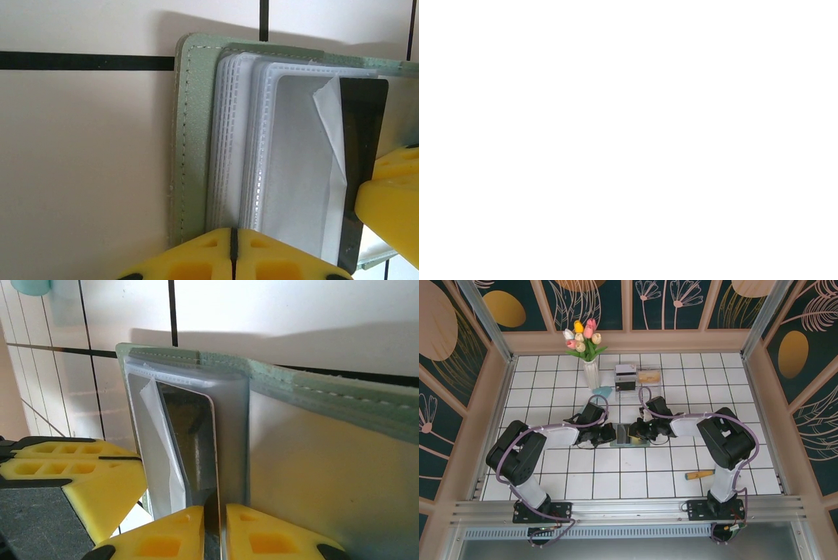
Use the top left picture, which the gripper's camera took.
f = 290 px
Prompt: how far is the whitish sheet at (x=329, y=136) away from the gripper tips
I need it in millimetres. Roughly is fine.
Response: 47

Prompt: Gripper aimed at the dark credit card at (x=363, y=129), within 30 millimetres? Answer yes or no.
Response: No.

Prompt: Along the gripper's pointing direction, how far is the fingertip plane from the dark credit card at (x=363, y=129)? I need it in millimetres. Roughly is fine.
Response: 27

